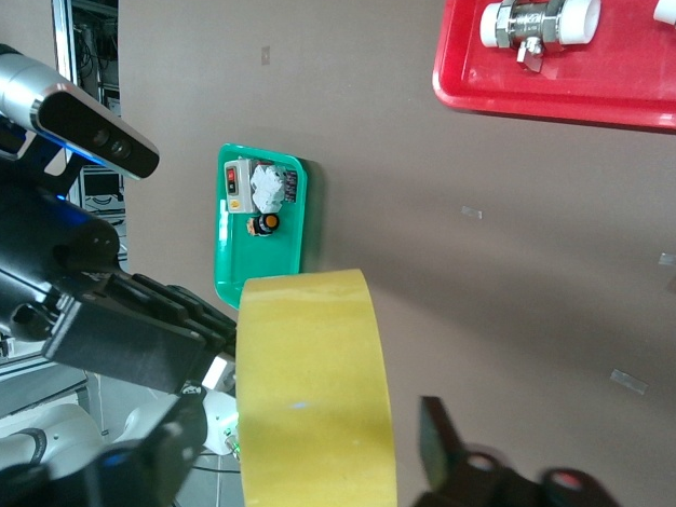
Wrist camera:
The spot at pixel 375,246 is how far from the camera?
631 mm.
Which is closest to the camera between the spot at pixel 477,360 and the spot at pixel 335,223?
The spot at pixel 477,360.
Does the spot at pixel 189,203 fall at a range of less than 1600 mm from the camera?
Yes.
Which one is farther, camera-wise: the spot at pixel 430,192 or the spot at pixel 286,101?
The spot at pixel 286,101.
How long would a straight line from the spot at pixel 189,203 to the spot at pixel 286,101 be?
425 mm.
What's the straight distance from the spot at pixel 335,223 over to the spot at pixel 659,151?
430 mm.
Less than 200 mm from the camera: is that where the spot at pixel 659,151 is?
No.
